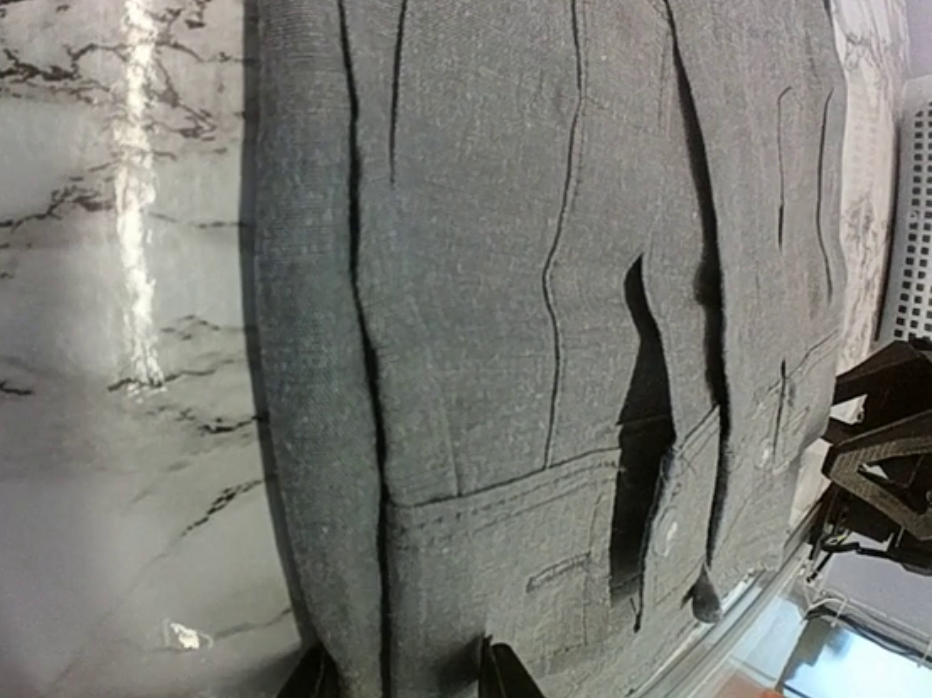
Shift the hand to face the grey cloth at (551, 263): how much over and up or down? Roughly is fine. Answer in a sentence.
Answer:
Slide 24 millimetres to the right and 66 millimetres up.
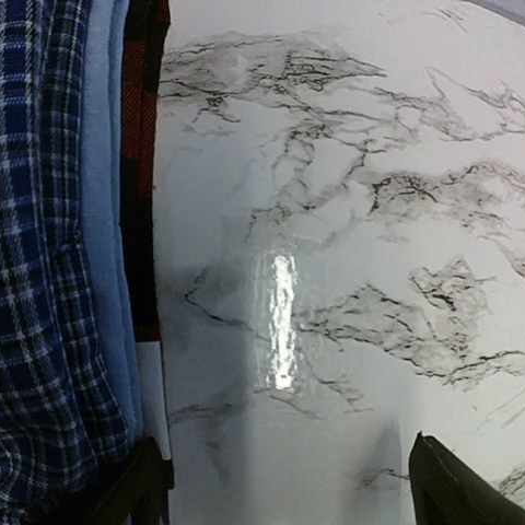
Shift the hand to face the blue checked shirt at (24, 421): how much over and up or down? Roughly is fine. Answer in a sentence.
Answer:
Slide 49 millimetres to the left and 39 millimetres up.
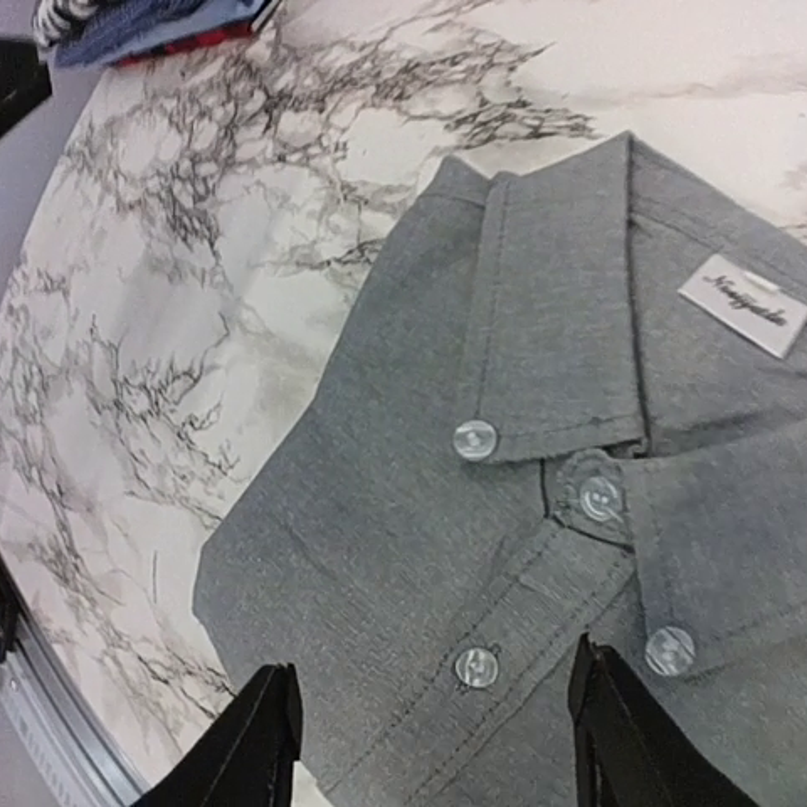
Shift the hand to face the grey cloth at (785, 530): how much over and up or down? Roughly is fine. Answer in a sentence.
Answer:
Slide 81 millimetres to the right and 14 millimetres up.
